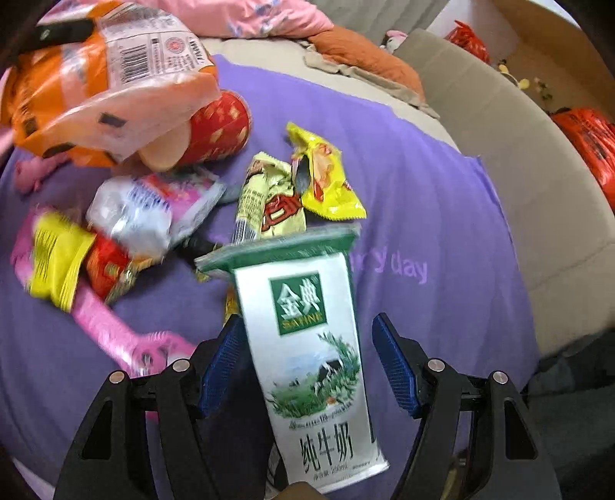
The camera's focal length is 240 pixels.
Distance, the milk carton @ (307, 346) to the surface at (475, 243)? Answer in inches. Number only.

13.6

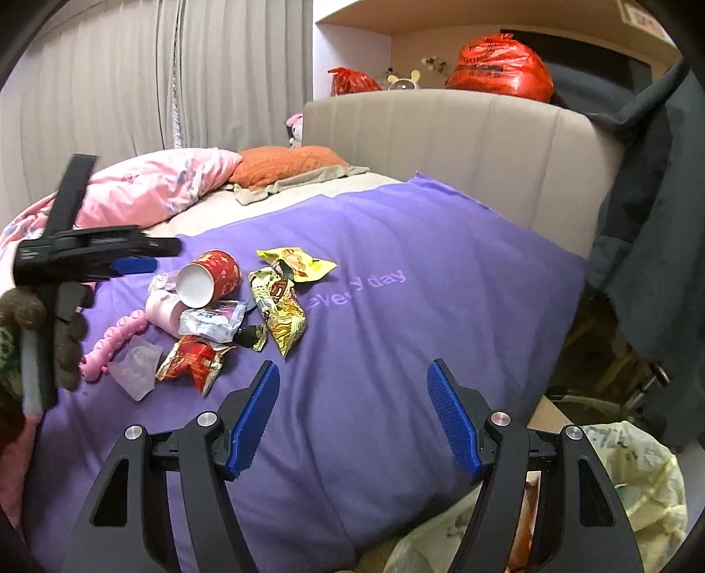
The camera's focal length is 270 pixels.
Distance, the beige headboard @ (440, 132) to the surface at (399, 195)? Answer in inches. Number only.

10.3

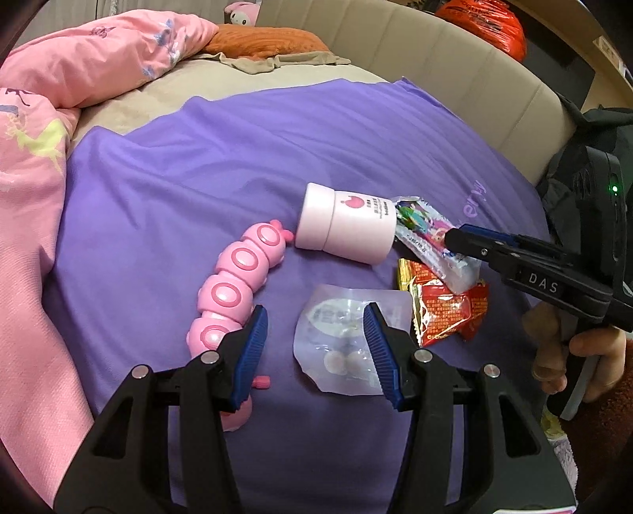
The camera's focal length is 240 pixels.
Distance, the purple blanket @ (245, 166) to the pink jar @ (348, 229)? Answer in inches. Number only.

4.8

